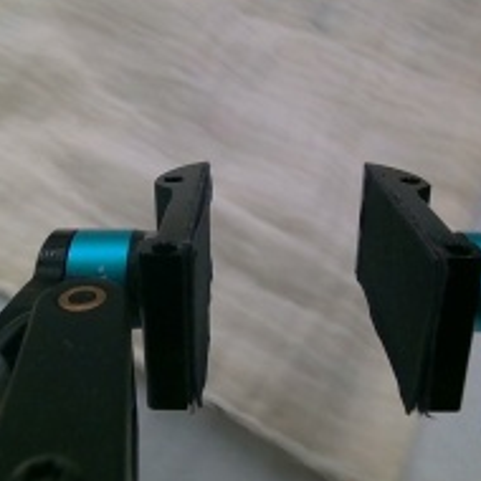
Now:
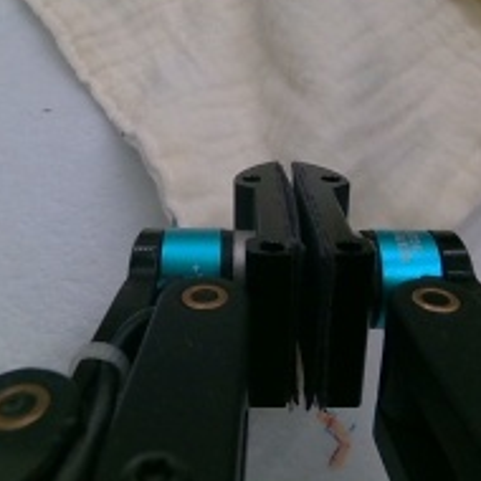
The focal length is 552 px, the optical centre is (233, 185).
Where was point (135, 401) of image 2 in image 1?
on the gripper
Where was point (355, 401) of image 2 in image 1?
on the gripper
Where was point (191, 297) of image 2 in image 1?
on the gripper
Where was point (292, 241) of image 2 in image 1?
on the gripper
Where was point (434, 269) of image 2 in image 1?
on the gripper
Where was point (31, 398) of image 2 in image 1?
on the gripper
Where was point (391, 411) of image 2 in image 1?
on the gripper
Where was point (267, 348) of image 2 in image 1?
on the gripper
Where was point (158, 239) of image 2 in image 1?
on the gripper
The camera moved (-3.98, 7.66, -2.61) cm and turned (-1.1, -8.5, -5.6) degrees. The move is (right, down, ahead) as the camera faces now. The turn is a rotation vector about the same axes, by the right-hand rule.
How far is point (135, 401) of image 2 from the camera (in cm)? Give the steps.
In image 1: it moves with the camera, so can't triangulate
Depth: about 5.4 cm
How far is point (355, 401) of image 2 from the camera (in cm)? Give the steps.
In image 1: it moves with the camera, so can't triangulate
Depth: about 8.0 cm
